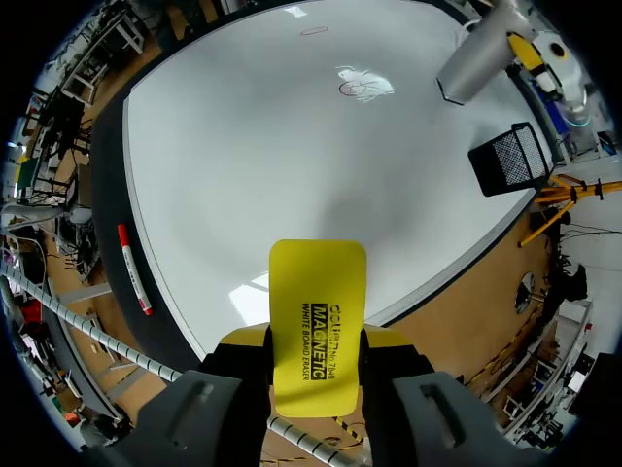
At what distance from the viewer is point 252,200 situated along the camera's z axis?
213 millimetres

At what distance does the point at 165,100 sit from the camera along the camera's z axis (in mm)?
209

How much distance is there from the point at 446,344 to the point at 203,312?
1.103 ft

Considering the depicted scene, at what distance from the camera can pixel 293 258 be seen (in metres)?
0.093

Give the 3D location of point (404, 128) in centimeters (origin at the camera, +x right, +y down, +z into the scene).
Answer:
(11.1, -13.7, 21.4)

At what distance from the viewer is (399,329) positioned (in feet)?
0.735

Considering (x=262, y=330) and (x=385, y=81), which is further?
(x=385, y=81)

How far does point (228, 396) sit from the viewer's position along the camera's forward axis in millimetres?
43

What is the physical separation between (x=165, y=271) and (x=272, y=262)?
0.215m

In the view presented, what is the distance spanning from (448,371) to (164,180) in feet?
1.669

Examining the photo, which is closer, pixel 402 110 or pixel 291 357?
pixel 291 357

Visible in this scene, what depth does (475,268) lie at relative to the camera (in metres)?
0.224

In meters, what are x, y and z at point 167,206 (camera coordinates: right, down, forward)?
(-0.191, -0.040, 0.211)

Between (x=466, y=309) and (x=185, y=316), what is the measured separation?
1.271ft

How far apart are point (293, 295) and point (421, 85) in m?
0.329

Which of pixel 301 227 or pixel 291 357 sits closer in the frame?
pixel 291 357

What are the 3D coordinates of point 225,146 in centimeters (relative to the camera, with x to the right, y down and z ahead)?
(-10.9, -11.0, 21.2)

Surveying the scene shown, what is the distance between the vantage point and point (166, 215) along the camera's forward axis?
211mm

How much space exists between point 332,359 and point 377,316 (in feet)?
0.485

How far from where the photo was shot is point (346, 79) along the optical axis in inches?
8.36

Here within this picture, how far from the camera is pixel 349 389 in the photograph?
3.40 inches
